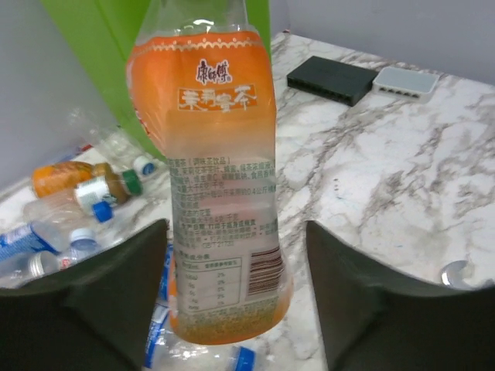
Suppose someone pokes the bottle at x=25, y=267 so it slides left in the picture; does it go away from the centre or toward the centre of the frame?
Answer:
away from the centre
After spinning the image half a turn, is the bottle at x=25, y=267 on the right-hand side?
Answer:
yes
